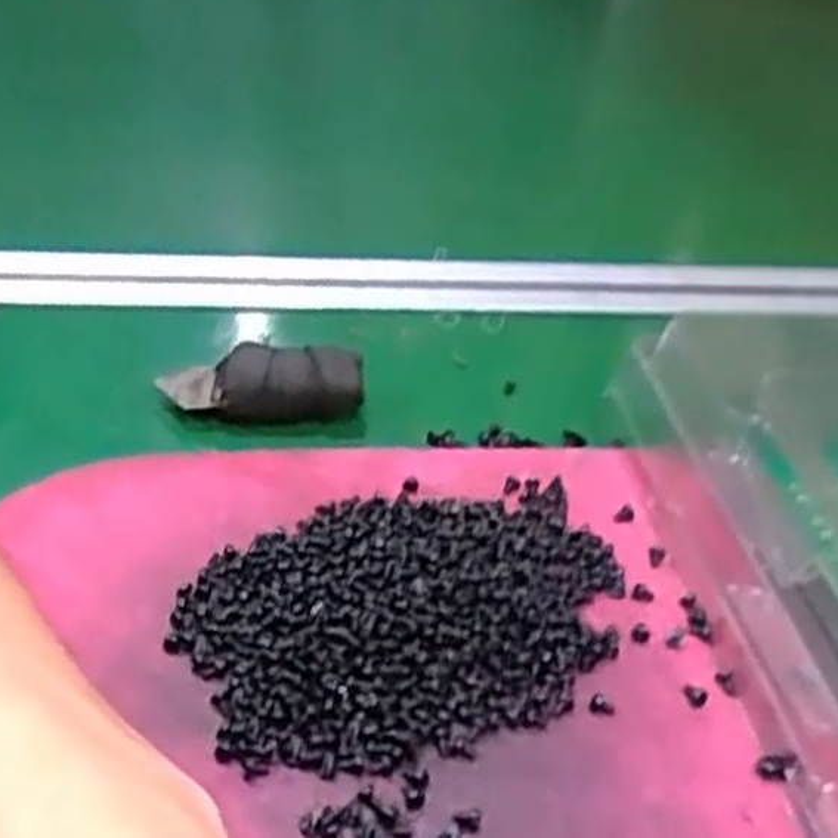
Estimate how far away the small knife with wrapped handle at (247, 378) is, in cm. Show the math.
Endpoints: (156, 378), (364, 387)
Real size ≈ 7.5 cm
Size in pixels = sqrt((364 - 156)^2 + (387 - 378)^2) = 208 px
Focal length ≈ 1130 px
Depth = focal length * real size / size in pixels = 1130 * 7.5 / 208 = 40.7 cm
